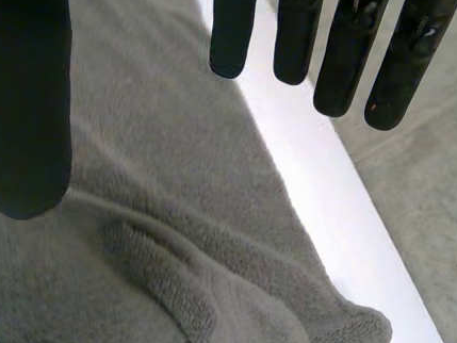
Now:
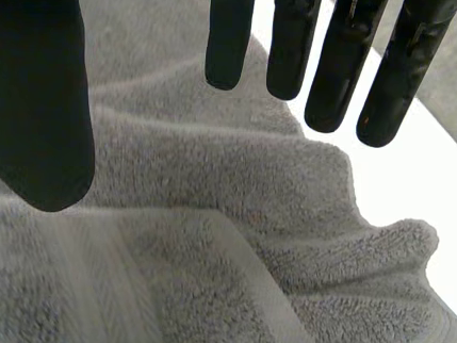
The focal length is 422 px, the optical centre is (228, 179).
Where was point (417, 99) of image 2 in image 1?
[362, 186]
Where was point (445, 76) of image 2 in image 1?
[392, 171]
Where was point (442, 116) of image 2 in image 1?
[382, 207]
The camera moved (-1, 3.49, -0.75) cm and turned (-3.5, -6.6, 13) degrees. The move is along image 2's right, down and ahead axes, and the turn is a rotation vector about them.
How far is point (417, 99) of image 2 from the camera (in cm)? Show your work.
In image 1: (362, 186)
Lens distortion: small
Without the rotation = (362, 186) rotated by (3.5, 6.6, -13) degrees = (413, 123)
Shift in y = 123 - 99 = 24 px
Pixels from centre = 123 - 179 = -56 px
Depth = (focal length * move down - pixels from centre * move ahead) / shift = (422 * 3.49 - (-56) * (-0.75)) / 24 = (1472.78 - 42) / 24 = 1430.78 / 24 = 59.6 cm
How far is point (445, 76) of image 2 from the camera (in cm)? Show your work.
In image 1: (392, 171)
Lens distortion: small
Without the rotation = (392, 171) rotated by (3.5, 6.6, -13) degrees = (442, 100)
Shift in y = 100 - 76 = 24 px
Pixels from centre = 100 - 179 = -79 px
Depth = (focal length * move down - pixels from centre * move ahead) / shift = (422 * 3.49 - (-79) * (-0.75)) / 24 = (1472.78 - 59.25) / 24 = 1413.53 / 24 = 58.9 cm
